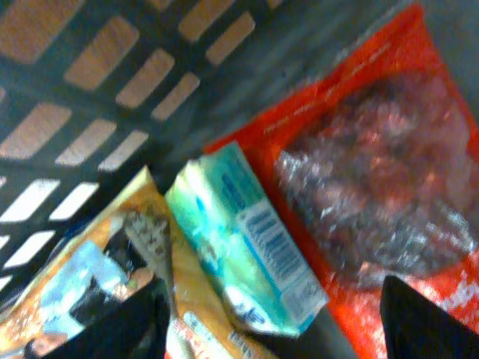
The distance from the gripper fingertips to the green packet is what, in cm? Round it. 4 centimetres.
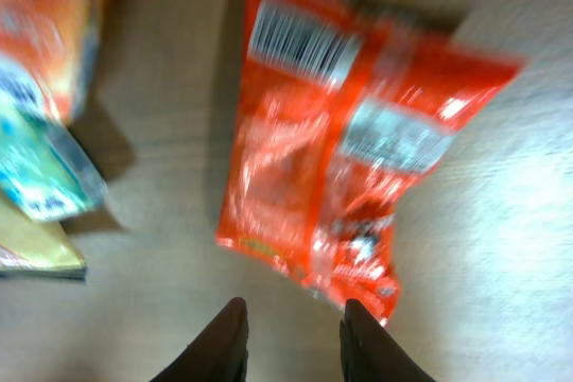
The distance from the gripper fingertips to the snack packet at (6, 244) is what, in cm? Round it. 21 centimetres.
